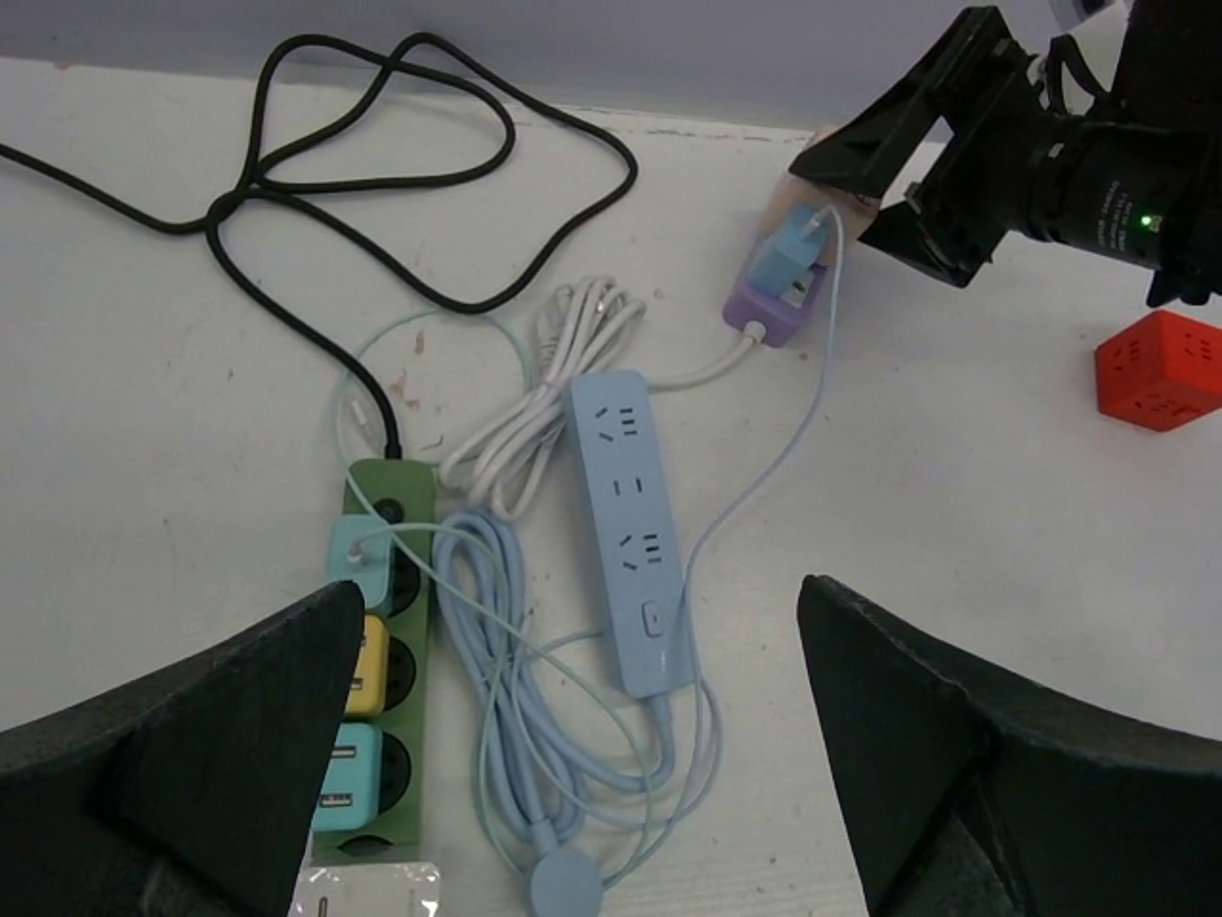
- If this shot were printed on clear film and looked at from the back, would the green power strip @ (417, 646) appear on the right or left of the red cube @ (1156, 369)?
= right
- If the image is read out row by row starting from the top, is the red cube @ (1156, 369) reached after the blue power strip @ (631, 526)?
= no
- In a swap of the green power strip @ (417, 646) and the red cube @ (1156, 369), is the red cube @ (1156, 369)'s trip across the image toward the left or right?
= left
